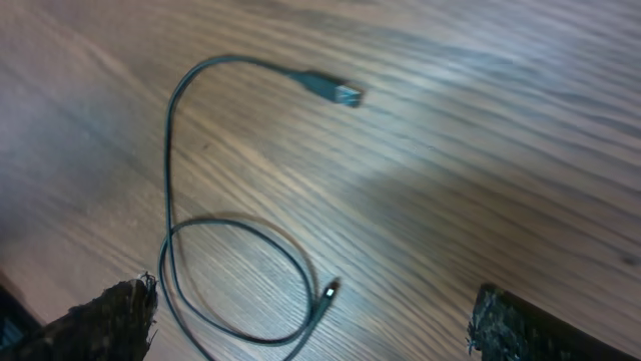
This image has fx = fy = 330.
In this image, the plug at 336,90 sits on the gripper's right.
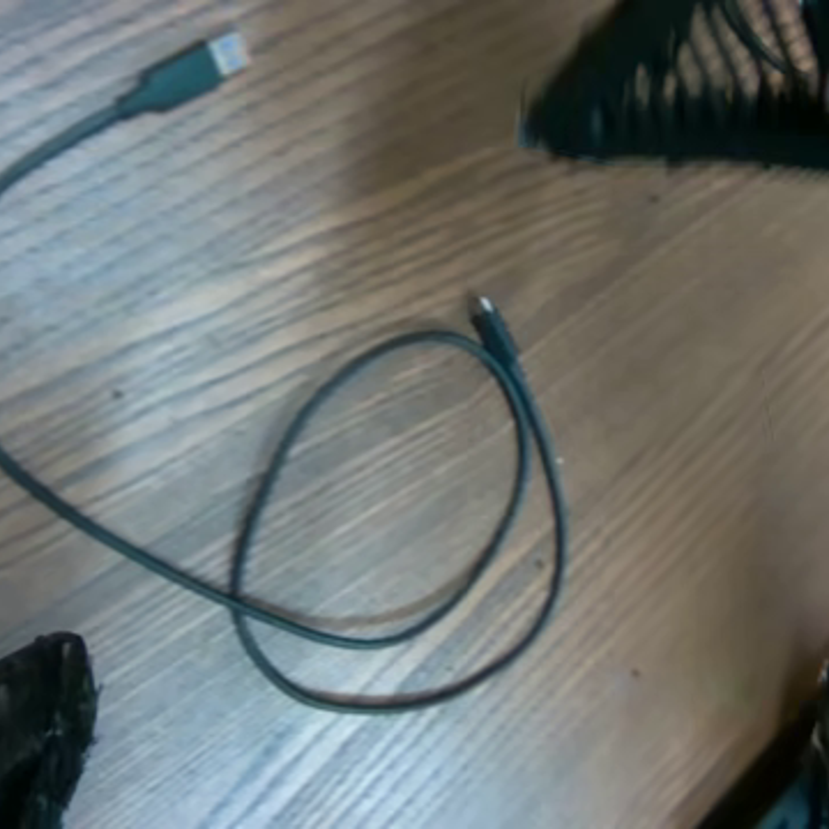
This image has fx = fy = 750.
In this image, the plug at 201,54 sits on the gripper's left.
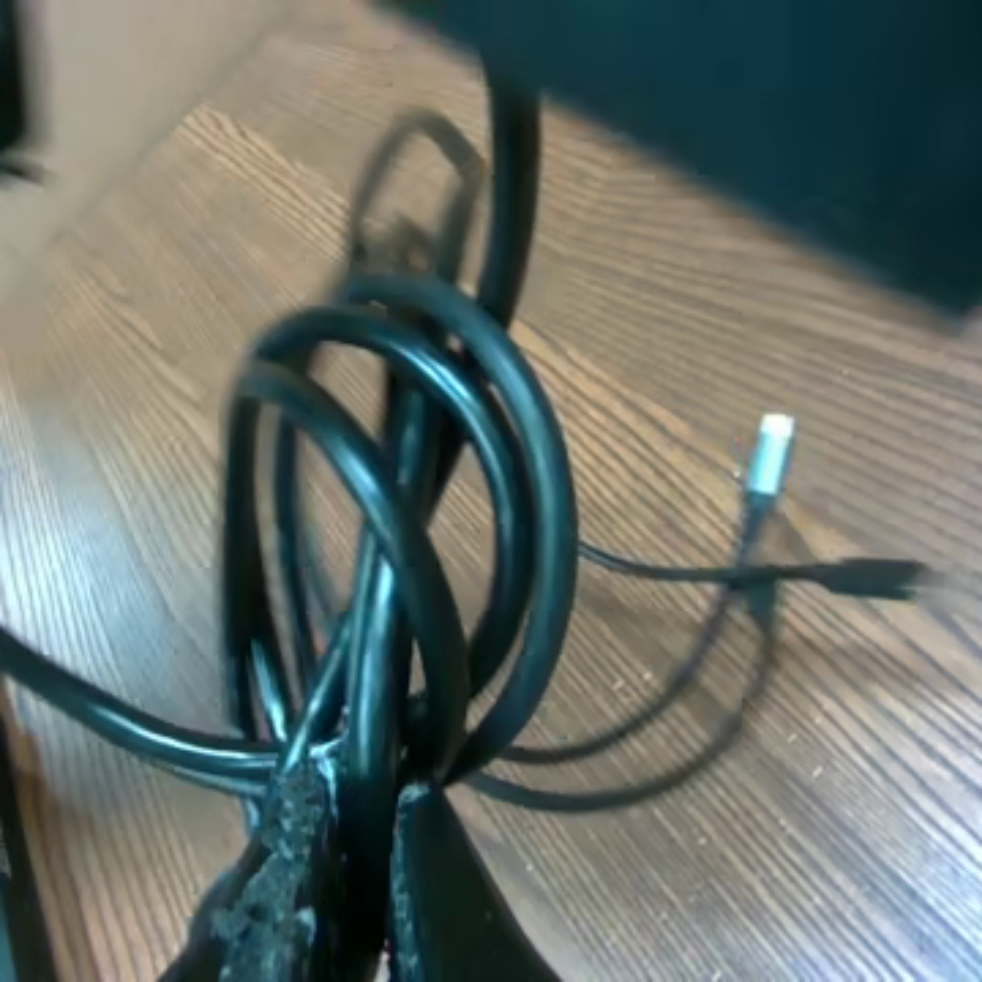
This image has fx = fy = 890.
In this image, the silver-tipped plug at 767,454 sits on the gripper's right.
